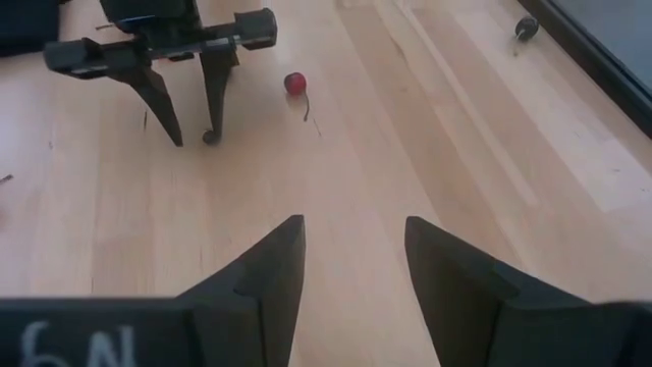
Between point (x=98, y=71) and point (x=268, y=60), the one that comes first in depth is point (x=98, y=71).
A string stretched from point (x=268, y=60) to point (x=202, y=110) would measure 9.7 cm.
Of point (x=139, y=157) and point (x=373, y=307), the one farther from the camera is point (x=139, y=157).
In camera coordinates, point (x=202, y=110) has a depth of 34.0 cm.
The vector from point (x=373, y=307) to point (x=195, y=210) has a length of 16.7 cm.
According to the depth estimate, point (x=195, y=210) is 28.4 cm from the camera.
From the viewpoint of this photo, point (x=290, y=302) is 8.5 cm away.
